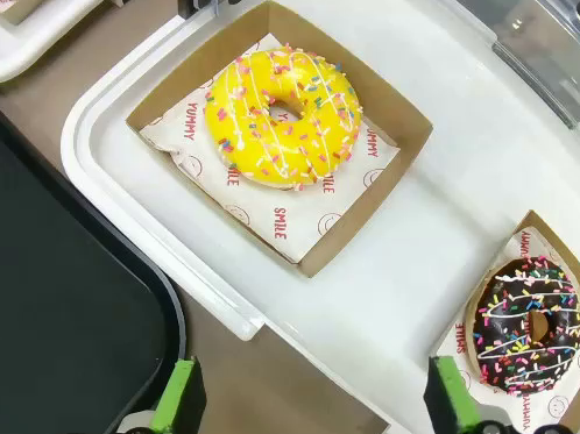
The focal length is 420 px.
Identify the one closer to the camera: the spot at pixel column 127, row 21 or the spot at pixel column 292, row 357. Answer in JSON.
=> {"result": "spot at pixel column 292, row 357"}
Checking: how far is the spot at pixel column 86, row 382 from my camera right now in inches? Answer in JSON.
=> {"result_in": 8.9}
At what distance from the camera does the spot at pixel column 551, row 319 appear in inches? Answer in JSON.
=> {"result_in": 9.2}
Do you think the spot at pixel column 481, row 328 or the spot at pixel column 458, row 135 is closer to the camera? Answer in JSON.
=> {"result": "spot at pixel column 481, row 328"}
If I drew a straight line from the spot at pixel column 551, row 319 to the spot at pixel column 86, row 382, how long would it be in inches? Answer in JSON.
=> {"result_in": 11.9}
